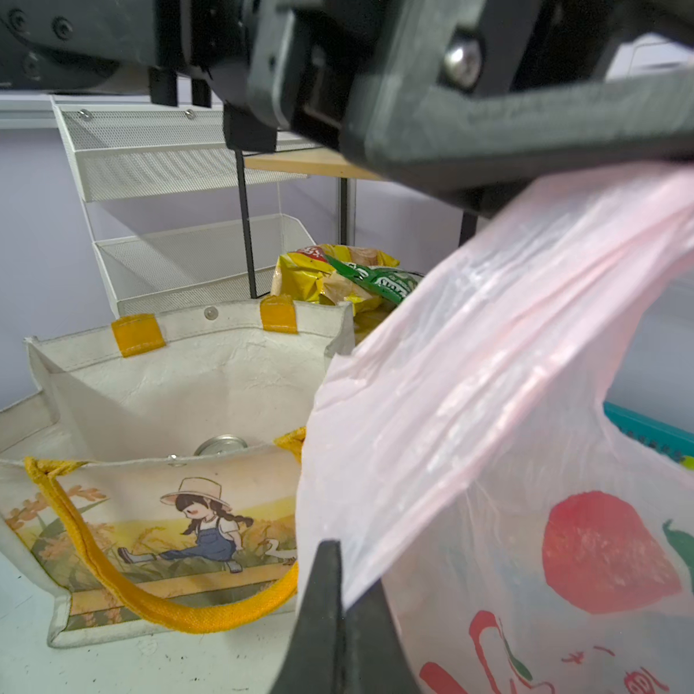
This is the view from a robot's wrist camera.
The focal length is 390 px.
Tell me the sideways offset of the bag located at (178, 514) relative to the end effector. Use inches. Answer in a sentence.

The left/right gap between the gripper fingers and the bag located at (178, 514) measures 4.9 in left.

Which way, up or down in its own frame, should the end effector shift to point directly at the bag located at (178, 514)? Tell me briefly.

You'd move down.

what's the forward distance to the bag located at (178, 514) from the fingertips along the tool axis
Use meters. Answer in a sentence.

The bag located at (178, 514) lies ahead of the gripper tips, along the gripper axis, by 0.155 m.

